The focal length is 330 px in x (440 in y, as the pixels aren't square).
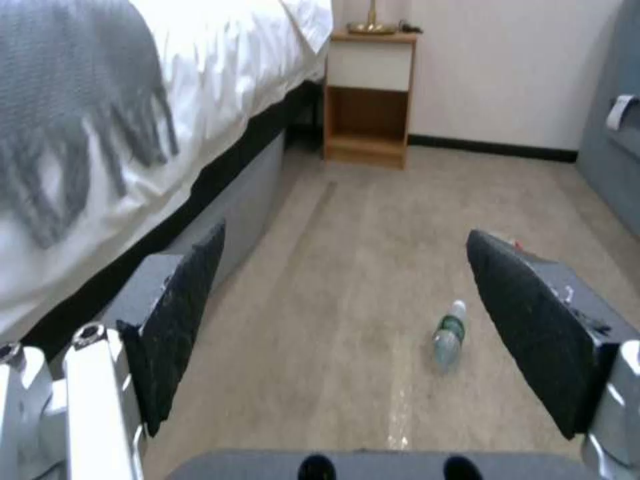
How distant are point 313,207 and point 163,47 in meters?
0.784

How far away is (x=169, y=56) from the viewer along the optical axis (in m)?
0.549

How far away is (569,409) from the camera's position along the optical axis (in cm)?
8.8

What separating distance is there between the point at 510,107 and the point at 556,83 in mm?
198

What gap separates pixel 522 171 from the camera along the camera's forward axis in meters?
1.535

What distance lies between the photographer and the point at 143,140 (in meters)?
0.496

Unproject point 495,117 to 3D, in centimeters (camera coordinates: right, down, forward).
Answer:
(89.3, -47.0, 164.7)

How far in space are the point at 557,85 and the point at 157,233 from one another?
70.11 inches

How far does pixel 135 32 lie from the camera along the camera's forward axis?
489 mm

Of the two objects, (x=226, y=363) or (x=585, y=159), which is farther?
(x=585, y=159)

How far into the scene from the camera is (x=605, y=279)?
95.6cm

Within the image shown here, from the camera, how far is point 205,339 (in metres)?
0.779

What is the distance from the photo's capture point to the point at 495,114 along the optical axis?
1.643 meters

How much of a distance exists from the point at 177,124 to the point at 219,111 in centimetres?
14.2

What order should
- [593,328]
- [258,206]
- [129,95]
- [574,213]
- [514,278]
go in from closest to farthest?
[593,328] → [514,278] → [129,95] → [258,206] → [574,213]

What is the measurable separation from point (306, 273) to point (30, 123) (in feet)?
2.283

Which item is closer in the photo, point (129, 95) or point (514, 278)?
point (514, 278)

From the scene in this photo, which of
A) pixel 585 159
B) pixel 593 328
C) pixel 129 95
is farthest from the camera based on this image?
pixel 585 159

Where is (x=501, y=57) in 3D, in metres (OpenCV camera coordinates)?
(0.870, -0.656, 1.550)

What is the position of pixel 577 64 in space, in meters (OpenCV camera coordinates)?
(1.177, -0.603, 1.476)

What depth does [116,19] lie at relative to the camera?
46.5 cm

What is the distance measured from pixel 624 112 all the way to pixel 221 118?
1429 millimetres

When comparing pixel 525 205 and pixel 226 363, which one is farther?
pixel 525 205
